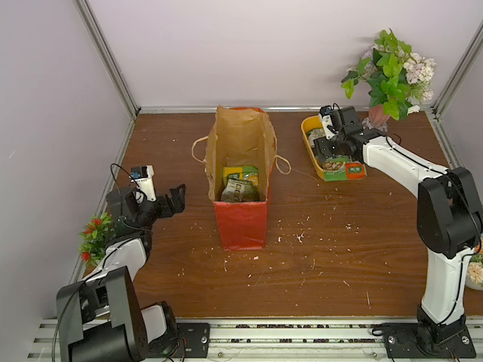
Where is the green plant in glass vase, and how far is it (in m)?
(391, 70), 0.888 m
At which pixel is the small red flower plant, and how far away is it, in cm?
(98, 232), 75.7 cm
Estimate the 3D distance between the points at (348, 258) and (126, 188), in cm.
60.1
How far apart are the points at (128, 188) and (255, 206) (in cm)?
28.8
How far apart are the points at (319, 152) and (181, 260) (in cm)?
48.5
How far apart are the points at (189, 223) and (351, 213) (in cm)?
48.1
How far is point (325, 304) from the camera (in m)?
0.802
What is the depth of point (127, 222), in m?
0.690
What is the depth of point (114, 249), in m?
0.591
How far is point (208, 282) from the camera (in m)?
0.843
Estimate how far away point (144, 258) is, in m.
0.639
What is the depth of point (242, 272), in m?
0.854
